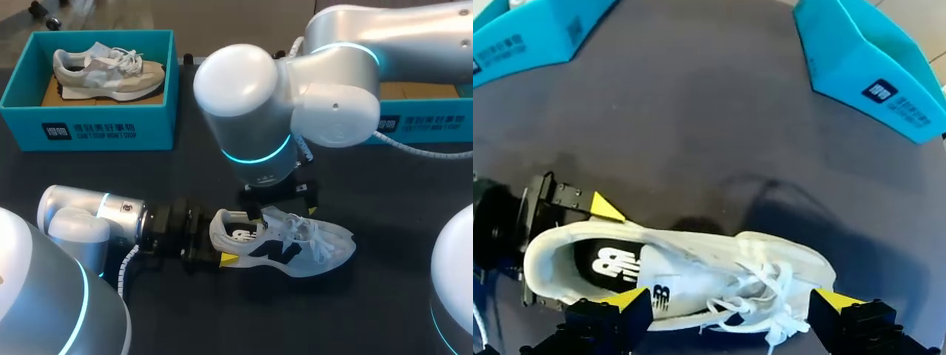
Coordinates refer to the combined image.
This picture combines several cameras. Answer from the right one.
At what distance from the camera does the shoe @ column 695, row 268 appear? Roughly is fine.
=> 13 centimeters.
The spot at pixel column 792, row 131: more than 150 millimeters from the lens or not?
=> Yes.
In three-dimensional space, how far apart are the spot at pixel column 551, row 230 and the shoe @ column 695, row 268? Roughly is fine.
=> 10 centimeters.
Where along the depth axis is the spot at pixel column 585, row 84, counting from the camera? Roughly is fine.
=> 27 centimeters.
